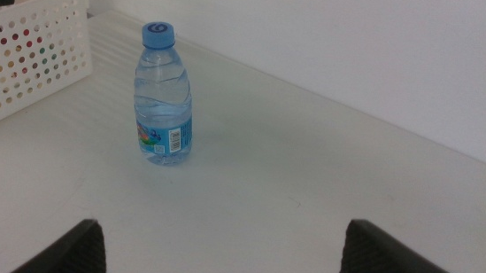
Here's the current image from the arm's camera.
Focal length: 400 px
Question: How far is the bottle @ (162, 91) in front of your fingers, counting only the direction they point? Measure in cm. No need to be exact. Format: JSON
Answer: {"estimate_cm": 30}

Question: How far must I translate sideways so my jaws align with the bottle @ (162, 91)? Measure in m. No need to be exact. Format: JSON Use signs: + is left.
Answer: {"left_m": 0.05}

